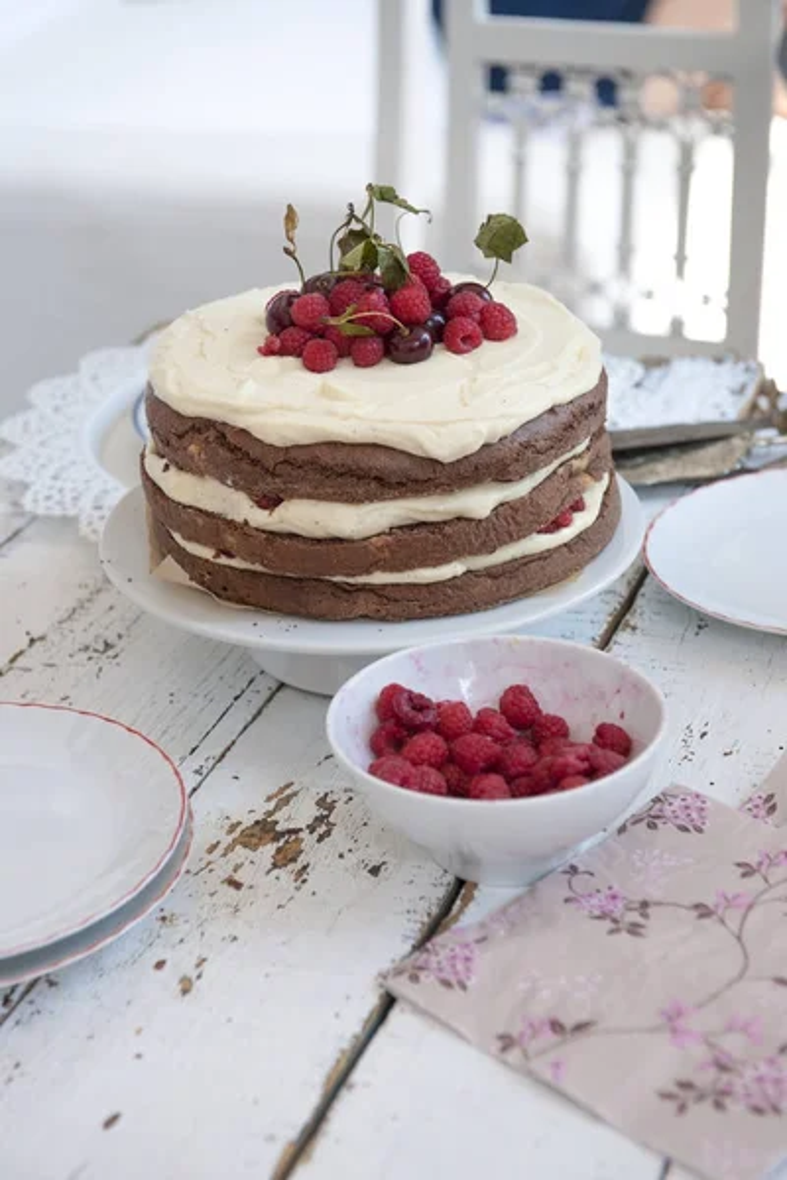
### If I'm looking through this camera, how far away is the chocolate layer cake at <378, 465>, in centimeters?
About 108.6 centimeters.

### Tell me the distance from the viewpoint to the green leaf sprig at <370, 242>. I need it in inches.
About 44.7 inches.

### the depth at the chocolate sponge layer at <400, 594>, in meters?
About 1.117 meters.

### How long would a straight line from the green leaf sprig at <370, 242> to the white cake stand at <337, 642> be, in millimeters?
About 196 millimeters.

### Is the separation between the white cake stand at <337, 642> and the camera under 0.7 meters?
No.

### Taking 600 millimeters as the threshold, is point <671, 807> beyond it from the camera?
Yes.

